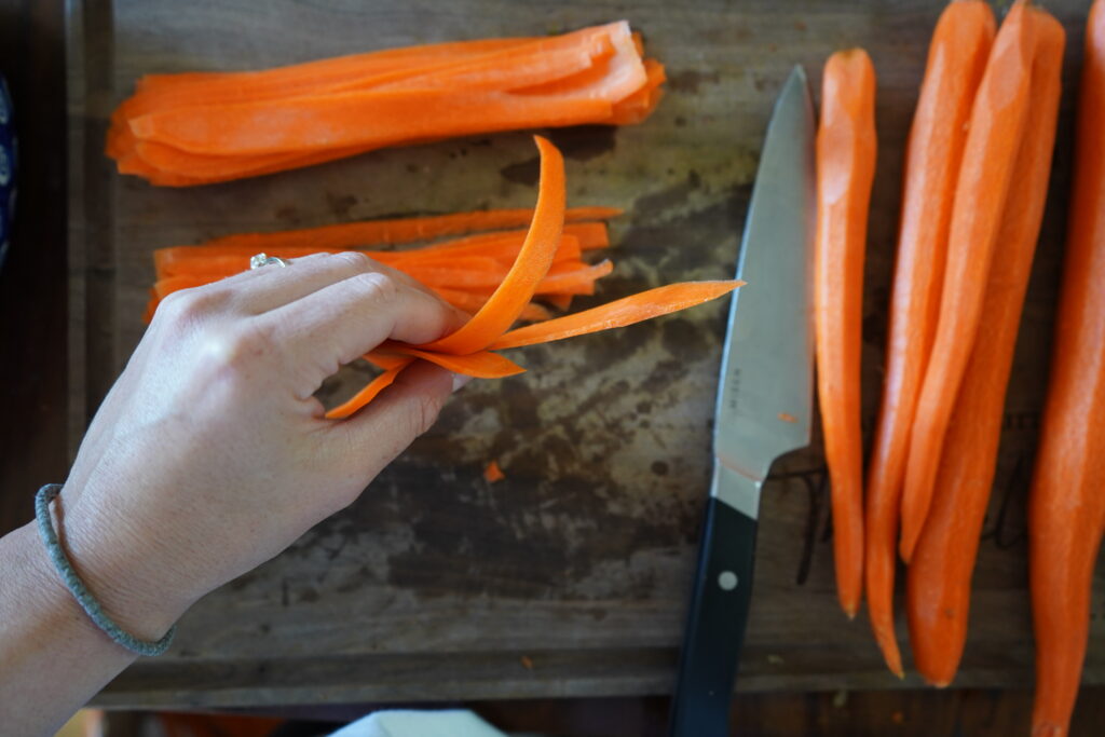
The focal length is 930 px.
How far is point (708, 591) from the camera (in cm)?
44.3
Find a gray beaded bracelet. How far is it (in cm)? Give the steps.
Position in the image: (79, 584)
Opposite edges: (35, 497), (142, 654)
Span in pixels = √((142 − 35)² + (654 − 497)²) = 190 px
True span ≈ 6.2 cm
Distance from the camera = focal length × true span / span in pixels = 930 × 6.2 / 190 = 30.3 cm
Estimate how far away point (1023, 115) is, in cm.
43.3
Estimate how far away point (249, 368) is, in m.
0.288
